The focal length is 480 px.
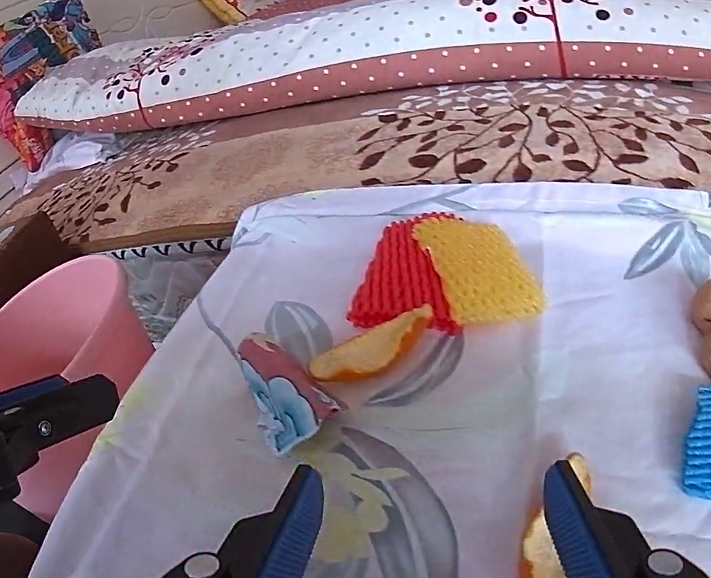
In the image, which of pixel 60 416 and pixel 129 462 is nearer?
pixel 60 416

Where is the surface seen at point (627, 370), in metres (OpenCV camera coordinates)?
(0.131, 0.037, 0.202)

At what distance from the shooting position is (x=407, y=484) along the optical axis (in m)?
0.189

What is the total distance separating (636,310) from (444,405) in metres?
0.121

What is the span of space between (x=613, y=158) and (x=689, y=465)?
11.28 inches

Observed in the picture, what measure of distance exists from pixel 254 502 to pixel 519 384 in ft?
0.450

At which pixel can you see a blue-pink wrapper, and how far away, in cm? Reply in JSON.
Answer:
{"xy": [286, 405], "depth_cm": 21.0}

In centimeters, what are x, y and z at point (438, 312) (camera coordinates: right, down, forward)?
(4.3, 1.2, 24.8)

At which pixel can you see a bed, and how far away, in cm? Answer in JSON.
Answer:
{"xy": [525, 140], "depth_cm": 39.4}

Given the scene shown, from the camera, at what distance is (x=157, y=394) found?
27.0 cm

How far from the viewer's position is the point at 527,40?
477 millimetres

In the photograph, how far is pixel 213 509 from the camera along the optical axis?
0.662 ft

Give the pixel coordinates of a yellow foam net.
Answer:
[480, 273]

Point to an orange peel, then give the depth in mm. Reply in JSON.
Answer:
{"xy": [371, 354], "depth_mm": 238}

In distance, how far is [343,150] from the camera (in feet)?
1.548

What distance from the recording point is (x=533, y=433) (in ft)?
0.627

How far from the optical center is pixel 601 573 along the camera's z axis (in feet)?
0.212

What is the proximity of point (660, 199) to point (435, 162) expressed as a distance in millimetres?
192

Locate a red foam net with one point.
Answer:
(390, 288)

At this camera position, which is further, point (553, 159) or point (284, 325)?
point (553, 159)

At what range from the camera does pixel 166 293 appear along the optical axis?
568 millimetres

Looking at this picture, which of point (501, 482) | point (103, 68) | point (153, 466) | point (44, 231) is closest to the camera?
point (501, 482)
